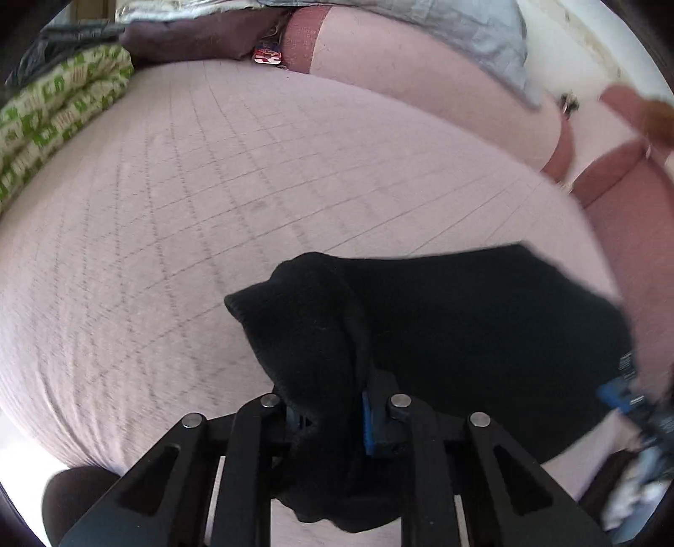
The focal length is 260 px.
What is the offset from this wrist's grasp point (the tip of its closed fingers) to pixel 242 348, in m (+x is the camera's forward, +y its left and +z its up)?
(0.011, 0.054, -0.004)

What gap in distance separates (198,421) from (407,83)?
62.8cm

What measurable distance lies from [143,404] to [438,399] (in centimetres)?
18.3

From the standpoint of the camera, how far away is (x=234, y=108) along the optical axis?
0.27 meters

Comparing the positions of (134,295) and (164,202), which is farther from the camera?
(164,202)

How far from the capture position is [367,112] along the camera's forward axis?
13.39 inches

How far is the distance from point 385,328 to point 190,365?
0.12m

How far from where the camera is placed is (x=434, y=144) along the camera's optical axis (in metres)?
0.34

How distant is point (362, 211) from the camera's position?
0.733 feet

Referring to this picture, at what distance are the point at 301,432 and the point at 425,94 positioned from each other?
0.62 metres

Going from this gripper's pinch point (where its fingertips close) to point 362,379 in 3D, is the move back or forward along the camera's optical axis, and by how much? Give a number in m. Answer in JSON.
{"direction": "back", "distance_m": 0.030}

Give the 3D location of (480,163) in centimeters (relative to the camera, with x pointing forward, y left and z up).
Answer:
(35.5, -24.7, 20.4)

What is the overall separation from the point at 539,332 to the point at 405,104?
0.47 metres

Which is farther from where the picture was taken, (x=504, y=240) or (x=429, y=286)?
(x=504, y=240)

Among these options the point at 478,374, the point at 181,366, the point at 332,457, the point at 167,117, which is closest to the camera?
the point at 332,457

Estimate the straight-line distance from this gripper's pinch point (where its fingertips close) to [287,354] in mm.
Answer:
35

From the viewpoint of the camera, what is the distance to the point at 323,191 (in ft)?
0.73

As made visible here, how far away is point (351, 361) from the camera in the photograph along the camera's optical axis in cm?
10.7

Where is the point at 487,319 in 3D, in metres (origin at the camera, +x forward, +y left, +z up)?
(0.178, -0.120, -0.029)

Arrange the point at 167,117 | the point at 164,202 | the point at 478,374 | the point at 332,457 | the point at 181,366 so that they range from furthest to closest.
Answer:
the point at 167,117 > the point at 164,202 > the point at 478,374 > the point at 181,366 > the point at 332,457

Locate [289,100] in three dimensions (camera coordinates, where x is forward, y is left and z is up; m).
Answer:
(0.313, 0.068, 0.272)

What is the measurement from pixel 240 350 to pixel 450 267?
0.550 ft

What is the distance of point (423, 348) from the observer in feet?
0.52

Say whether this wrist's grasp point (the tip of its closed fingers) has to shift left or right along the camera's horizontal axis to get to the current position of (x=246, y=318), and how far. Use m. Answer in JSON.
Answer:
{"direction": "left", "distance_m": 0.039}

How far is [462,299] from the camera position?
0.598 ft

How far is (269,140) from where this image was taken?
0.25 m

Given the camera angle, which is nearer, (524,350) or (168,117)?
(524,350)
